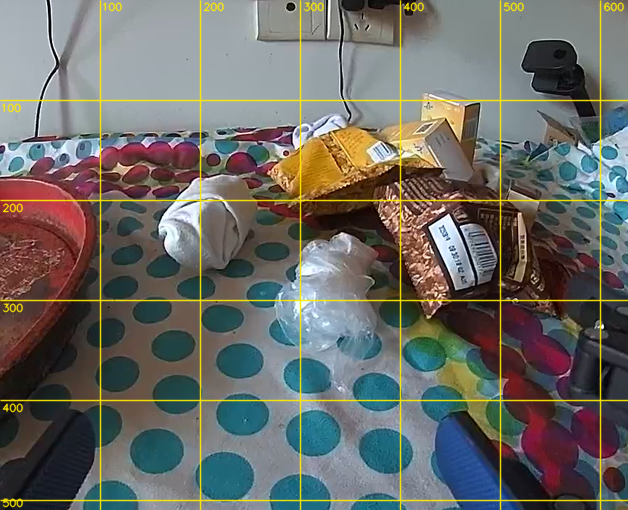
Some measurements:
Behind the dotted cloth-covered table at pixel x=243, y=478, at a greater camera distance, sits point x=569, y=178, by 29.0cm.
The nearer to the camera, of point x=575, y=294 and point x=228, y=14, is point x=575, y=294.
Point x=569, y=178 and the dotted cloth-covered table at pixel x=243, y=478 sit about 48.0cm from each other.
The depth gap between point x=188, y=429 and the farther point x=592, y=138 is 30.2cm.
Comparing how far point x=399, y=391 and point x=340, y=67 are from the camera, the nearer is point x=399, y=391.
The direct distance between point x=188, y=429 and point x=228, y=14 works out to 46.6cm.
